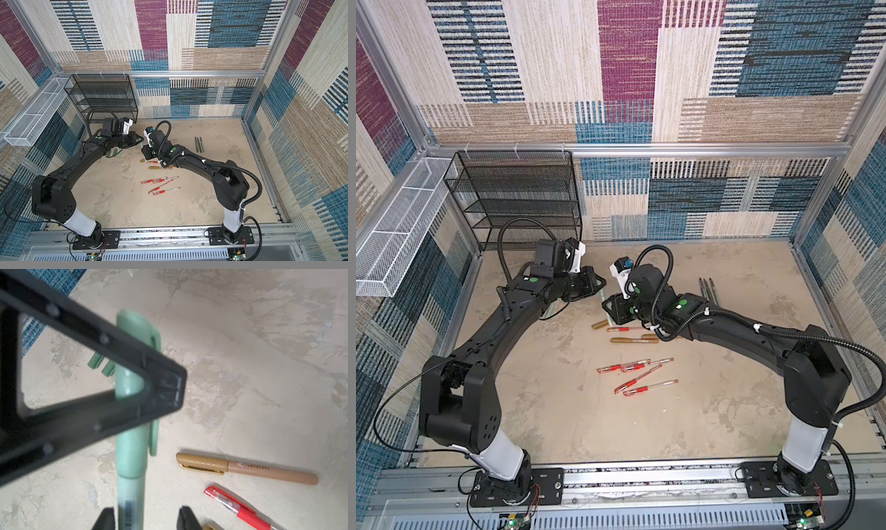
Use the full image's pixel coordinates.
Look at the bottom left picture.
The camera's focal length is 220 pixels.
Guess how far the green pen @ <130, 529> is from the lens. Answer: 0.092 metres or so.
Relative to the gripper, how far over to the left or right is the green pen @ <130, 529>? Answer: Approximately 0.006 metres to the left.
you're the gripper. is the green cap @ <131, 440> less than 0.02 metres from your fingertips? Yes or no? Answer: No
